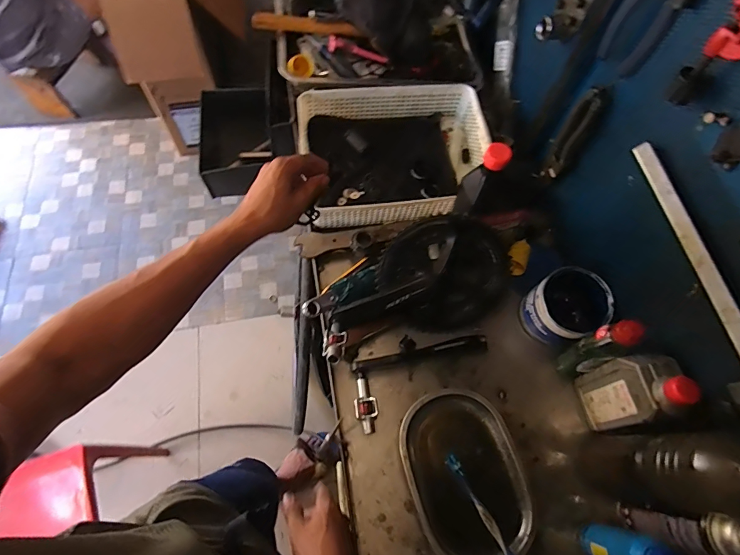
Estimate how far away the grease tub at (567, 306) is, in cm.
64.1
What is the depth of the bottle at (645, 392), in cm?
54.4
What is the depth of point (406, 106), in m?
0.702
